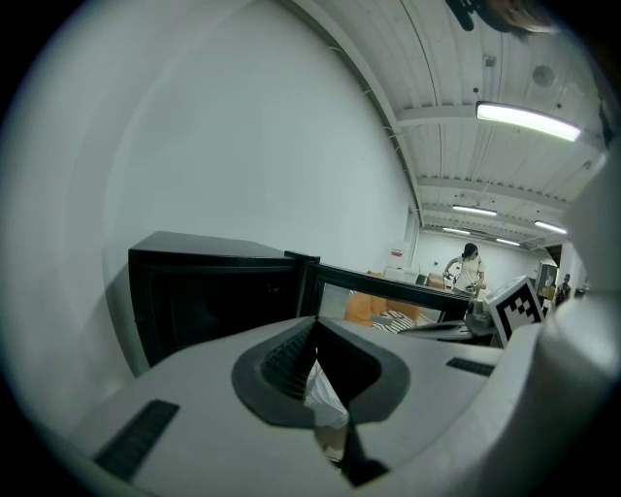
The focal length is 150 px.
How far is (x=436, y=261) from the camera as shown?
403.8 centimetres

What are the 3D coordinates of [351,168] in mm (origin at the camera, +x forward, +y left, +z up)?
(1105, -311, 624)

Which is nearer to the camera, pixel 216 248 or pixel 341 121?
pixel 216 248

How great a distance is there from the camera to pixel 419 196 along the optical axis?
3.185m

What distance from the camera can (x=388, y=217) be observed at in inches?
78.60

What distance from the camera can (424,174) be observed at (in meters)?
2.446

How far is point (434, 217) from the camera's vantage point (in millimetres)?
3913

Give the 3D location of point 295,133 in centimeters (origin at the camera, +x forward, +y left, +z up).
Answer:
(67.1, 9.7, 59.3)

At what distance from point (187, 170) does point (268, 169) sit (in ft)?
1.103

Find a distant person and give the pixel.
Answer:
(471, 266)

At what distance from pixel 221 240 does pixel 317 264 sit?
335 millimetres

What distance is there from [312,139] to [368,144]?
83.4 centimetres

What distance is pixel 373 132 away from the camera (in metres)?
1.309

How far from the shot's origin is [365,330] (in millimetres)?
79

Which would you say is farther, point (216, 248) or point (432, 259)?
point (432, 259)

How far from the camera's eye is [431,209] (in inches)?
139.40

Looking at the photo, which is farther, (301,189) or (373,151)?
(373,151)

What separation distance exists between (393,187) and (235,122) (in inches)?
87.21
